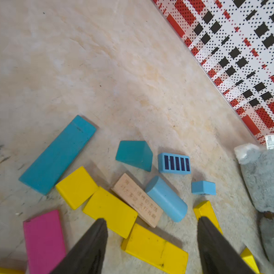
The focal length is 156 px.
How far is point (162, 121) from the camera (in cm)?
29.0
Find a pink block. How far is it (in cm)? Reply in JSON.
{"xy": [43, 239], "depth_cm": 14.3}
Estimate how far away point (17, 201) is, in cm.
15.5
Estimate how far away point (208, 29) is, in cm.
41.4
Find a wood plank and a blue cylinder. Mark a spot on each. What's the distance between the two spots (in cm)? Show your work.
Wood plank: pixel (138, 200), depth ≈ 20.3 cm
Blue cylinder: pixel (165, 198), depth ≈ 21.0 cm
Difference in the image plane ≈ 3.7 cm
Depth difference = 21.0 - 20.3 = 0.7 cm
Total distance = √(difference in the image plane² + depth difference²) = √(3.7² + 0.7²) = 3.8 cm
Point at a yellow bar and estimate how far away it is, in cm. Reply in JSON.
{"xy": [154, 250], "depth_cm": 19.2}
